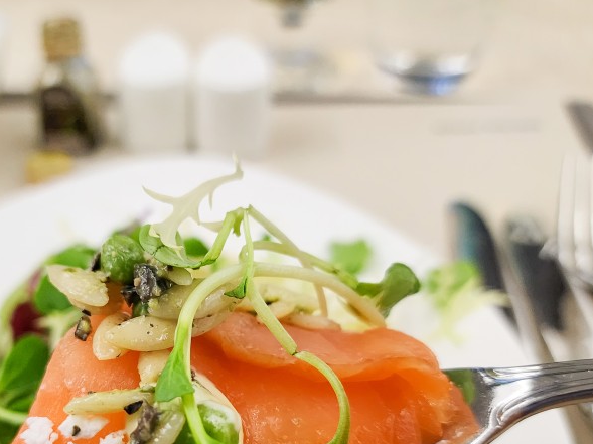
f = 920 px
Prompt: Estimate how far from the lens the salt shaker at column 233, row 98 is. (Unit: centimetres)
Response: 37.4 centimetres, roughly.

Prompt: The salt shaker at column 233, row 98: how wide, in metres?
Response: It's about 0.031 metres across.

